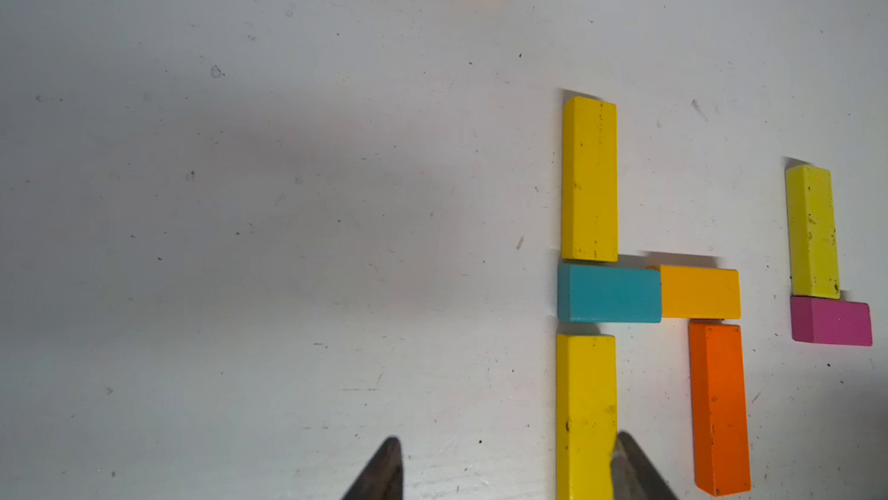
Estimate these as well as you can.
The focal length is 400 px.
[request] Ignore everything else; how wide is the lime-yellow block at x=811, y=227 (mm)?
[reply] 32 mm
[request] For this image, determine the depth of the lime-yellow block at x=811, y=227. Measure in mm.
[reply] 284 mm
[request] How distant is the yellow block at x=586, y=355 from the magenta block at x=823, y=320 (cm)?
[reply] 18.5 cm
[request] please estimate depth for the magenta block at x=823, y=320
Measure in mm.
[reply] 272 mm
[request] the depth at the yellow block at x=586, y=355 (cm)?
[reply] 21.2 cm
